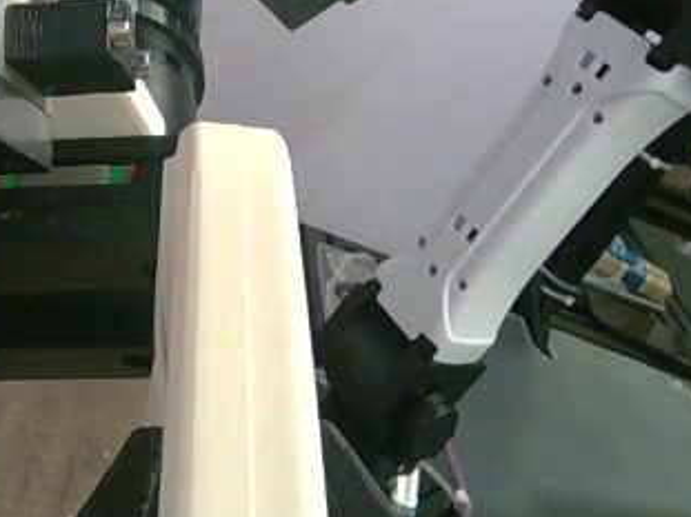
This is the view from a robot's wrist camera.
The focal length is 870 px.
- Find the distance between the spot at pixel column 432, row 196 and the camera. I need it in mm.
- 853 mm
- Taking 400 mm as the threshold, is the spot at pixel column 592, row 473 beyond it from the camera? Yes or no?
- yes
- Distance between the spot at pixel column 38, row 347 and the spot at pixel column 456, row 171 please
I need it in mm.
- 667 mm
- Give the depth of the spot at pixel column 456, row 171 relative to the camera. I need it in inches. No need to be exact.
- 33 in
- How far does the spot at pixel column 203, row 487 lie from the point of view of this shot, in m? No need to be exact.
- 0.06 m
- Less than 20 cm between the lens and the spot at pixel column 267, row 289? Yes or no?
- yes
